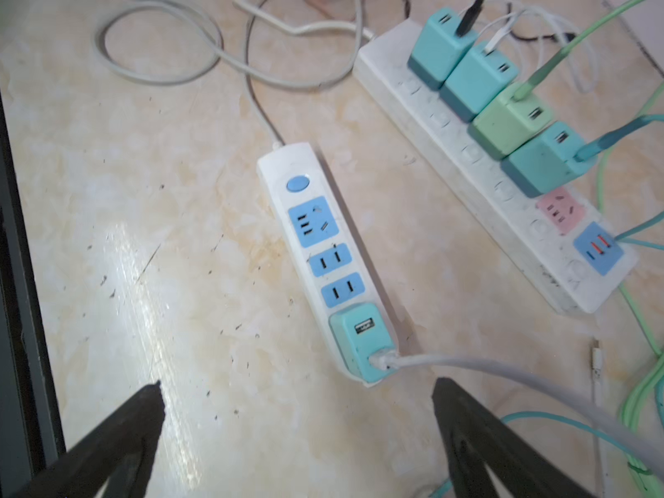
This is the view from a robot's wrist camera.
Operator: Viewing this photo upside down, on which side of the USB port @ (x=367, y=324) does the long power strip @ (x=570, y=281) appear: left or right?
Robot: left
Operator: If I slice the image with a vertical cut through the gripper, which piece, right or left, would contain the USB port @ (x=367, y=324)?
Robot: right
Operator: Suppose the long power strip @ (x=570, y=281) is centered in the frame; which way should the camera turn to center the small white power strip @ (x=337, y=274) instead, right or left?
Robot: left
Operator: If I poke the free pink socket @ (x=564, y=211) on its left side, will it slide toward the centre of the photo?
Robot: no
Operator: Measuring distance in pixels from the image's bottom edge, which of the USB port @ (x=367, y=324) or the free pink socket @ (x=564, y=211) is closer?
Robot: the USB port
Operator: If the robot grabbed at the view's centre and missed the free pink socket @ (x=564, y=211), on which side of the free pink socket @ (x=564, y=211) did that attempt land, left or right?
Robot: left
